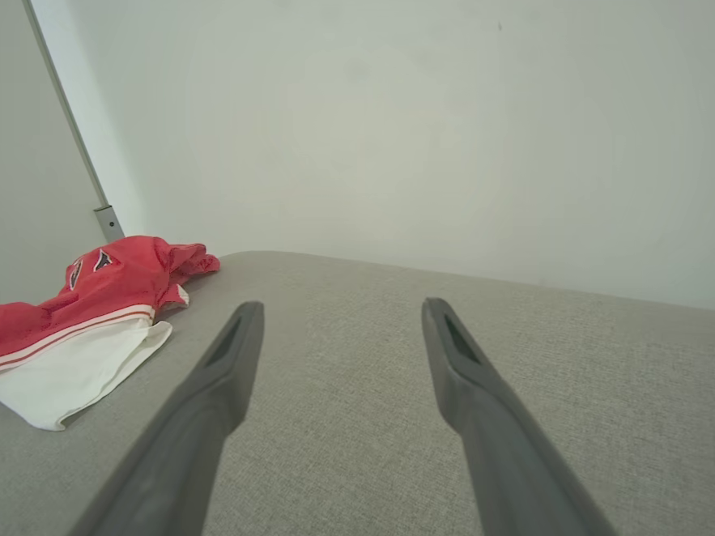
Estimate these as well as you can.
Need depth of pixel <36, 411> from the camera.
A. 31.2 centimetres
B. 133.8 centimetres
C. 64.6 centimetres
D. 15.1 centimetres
A

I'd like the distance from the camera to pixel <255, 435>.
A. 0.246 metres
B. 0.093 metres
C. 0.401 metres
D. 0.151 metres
A

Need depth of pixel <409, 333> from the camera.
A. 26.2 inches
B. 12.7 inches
B

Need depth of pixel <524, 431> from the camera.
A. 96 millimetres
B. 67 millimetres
B

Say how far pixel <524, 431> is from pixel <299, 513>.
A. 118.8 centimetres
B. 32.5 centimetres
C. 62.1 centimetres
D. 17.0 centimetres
D

